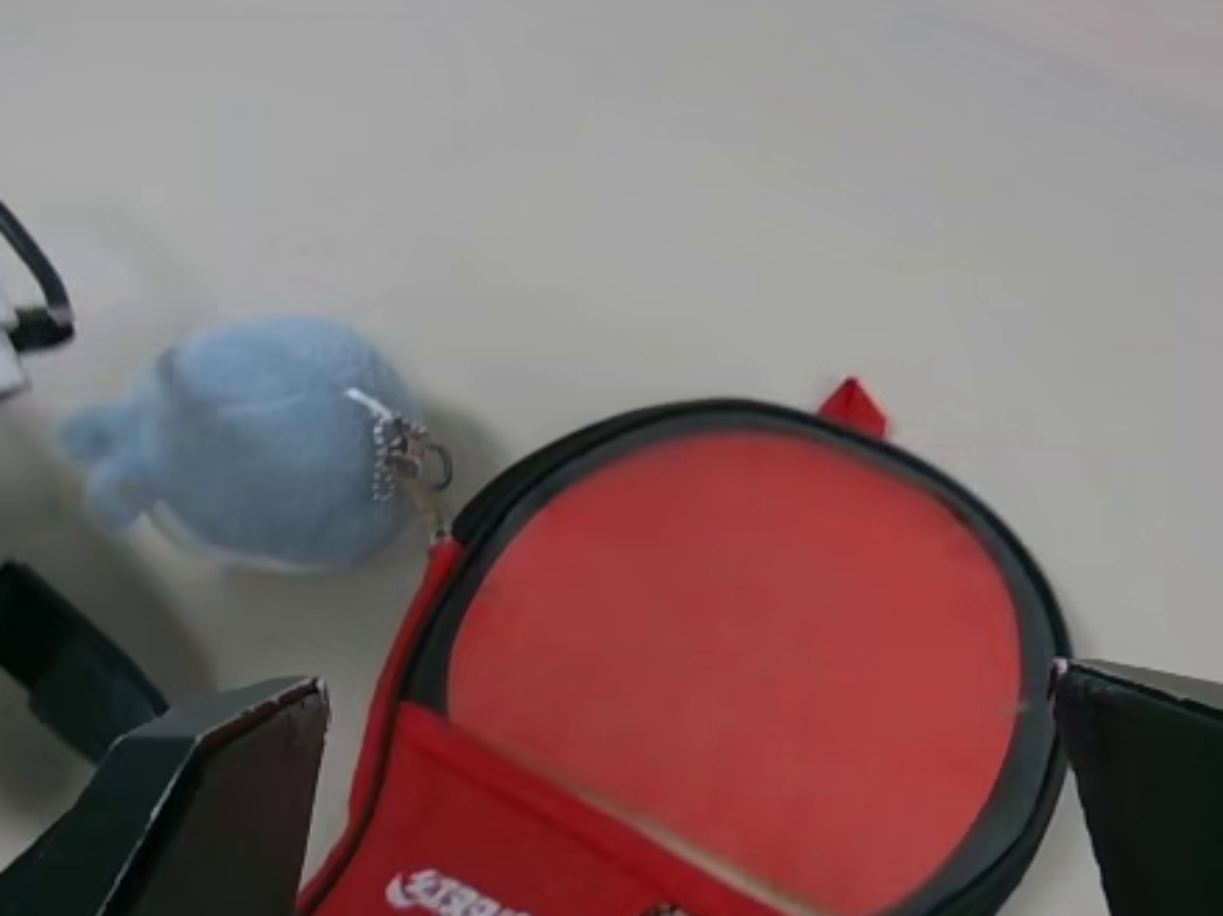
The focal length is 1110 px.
Operator: Distance between the small pale blue-grey wad and the case please
(Unit: mm)
Robot: 143 millimeters
Operator: Give the depth of the table tennis paddle relative to the camera. (Unit: mm)
Robot: 297 millimeters
Operator: Find the true width of the small pale blue-grey wad. (Unit: mm)
Robot: 78 millimeters
Operator: What's the depth of the case in this frame? (Unit: mm)
Robot: 271 millimeters
